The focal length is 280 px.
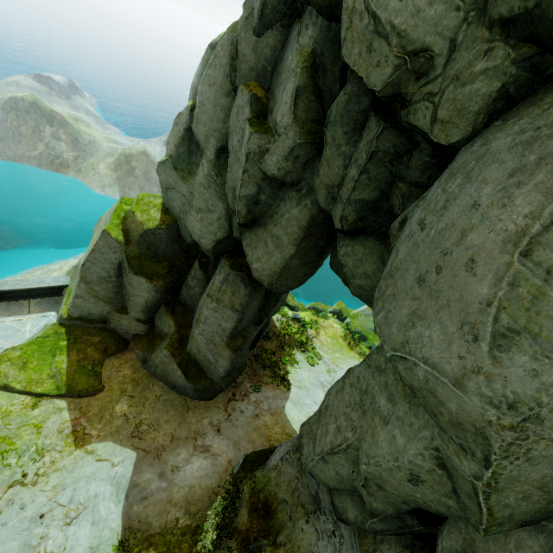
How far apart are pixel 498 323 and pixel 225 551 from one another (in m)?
8.47

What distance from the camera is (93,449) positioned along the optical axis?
34.1ft

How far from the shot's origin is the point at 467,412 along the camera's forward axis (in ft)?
7.50

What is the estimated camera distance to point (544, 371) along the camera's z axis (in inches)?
76.4

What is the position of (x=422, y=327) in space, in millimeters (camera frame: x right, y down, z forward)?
(1456, 514, 2766)

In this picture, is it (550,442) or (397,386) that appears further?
(397,386)

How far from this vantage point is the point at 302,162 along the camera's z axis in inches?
254

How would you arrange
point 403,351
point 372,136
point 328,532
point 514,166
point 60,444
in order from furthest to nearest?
point 60,444, point 328,532, point 372,136, point 403,351, point 514,166

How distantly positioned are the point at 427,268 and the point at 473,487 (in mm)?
2006

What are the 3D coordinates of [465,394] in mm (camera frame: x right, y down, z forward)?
(1536, 960, 2250)

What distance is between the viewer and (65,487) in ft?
30.9

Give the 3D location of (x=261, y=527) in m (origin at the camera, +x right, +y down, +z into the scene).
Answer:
(-0.38, 6.28, 6.92)

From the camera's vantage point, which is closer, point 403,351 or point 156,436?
point 403,351

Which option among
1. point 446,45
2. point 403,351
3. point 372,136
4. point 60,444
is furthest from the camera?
point 60,444

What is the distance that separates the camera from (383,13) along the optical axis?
11.5ft

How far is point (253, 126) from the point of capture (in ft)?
21.6

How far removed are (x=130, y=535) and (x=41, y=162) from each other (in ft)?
153

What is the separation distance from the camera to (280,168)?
21.8ft

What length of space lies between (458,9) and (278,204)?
5.05 m

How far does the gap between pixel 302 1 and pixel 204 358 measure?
40.3ft

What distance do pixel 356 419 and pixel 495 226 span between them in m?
3.47

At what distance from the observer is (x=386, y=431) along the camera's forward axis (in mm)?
3512

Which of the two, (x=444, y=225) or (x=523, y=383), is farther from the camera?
(x=444, y=225)
